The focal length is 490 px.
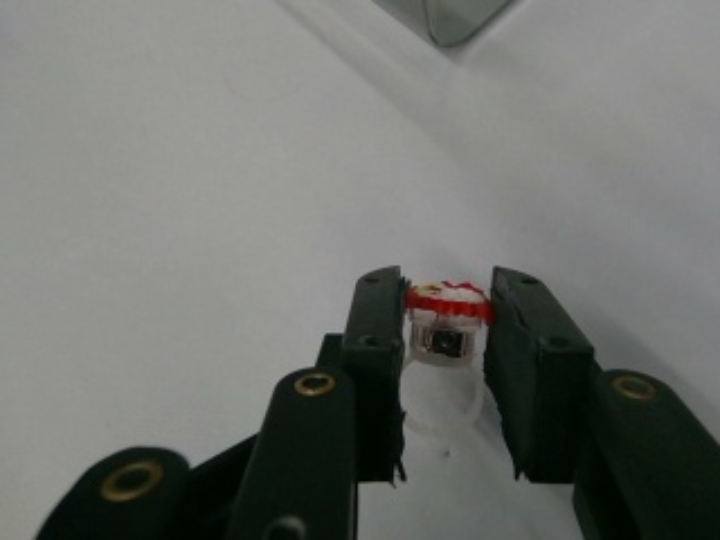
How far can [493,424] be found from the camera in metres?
0.12

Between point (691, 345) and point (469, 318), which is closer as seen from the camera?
point (469, 318)

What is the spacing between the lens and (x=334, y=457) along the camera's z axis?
0.06m

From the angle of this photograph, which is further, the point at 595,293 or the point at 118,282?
the point at 118,282

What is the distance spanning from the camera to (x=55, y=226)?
0.604ft

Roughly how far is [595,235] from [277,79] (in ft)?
0.39

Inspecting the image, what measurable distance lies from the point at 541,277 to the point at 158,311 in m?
0.12

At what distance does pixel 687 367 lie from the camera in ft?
0.38

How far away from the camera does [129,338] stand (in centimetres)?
16.2

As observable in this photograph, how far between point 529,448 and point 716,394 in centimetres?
7.2

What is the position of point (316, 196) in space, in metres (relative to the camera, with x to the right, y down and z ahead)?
(-0.014, -0.023, 0.158)

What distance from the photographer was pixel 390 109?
16.0cm

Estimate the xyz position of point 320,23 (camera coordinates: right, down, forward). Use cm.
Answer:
(-1.4, -9.0, 17.8)

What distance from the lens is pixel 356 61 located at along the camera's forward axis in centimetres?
16.9

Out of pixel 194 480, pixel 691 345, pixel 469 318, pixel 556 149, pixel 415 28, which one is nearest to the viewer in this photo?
pixel 194 480

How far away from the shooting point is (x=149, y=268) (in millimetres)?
168

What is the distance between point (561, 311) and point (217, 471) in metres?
0.06

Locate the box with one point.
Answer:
(460, 19)
